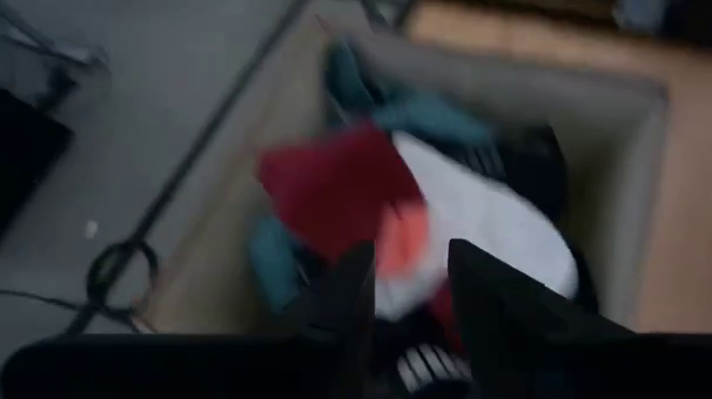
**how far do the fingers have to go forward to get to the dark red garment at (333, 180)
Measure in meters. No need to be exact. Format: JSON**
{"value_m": 0.12}

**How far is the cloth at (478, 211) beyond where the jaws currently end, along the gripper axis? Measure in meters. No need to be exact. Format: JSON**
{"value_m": 0.13}

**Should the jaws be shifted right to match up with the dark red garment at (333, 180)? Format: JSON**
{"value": false}

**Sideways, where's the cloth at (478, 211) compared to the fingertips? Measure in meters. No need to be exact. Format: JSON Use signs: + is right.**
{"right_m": 0.05}

